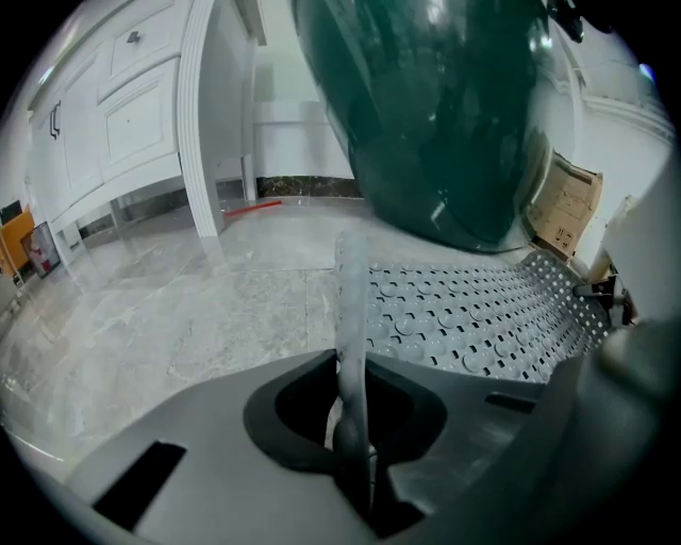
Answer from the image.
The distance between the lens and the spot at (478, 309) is 7.1 in.
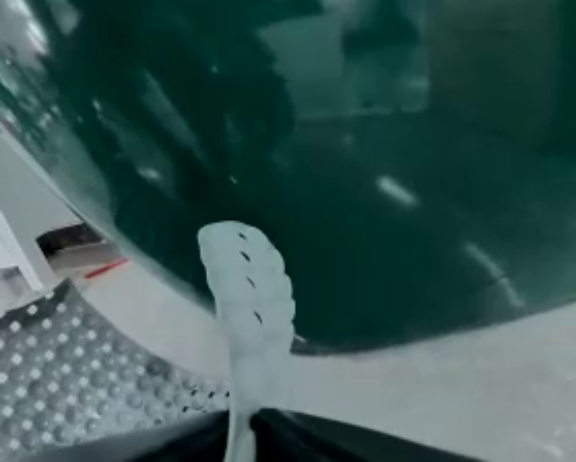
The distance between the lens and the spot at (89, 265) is 36.2 in.
